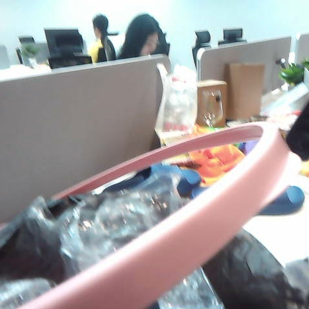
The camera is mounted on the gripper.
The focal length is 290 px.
1. Give me the side offset to the black garbage bag at (33, 251), measured from the fingertips. [metres] Use signs: + is right.
-0.084
2. How far ahead of the fingertips, along the approach axis, is the black garbage bag at (33, 251)? [metres]
0.088
